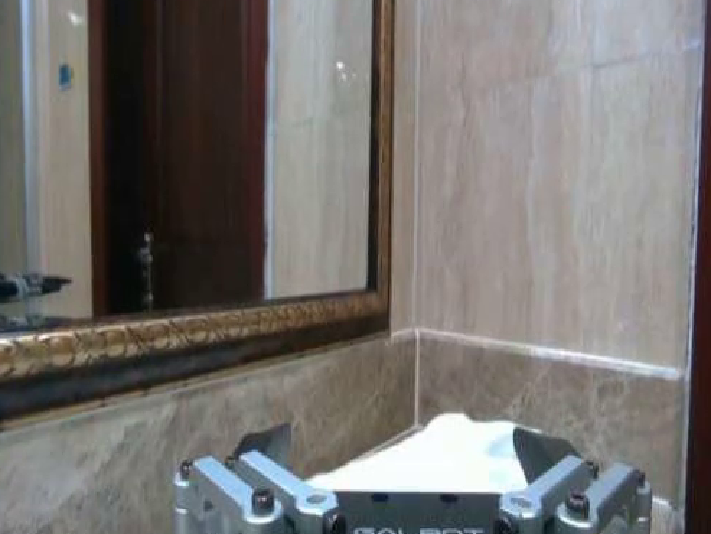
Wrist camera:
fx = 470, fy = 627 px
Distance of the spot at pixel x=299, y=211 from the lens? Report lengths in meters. 0.946 meters
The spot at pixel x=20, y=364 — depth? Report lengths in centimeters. 33.9 centimeters
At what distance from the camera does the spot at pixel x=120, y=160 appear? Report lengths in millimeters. 1431 millimeters
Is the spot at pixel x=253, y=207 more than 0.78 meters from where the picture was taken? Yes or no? yes
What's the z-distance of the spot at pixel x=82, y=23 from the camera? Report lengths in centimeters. 149.0 centimeters
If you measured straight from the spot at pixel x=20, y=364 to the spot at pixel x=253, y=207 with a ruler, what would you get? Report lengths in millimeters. 688 millimeters
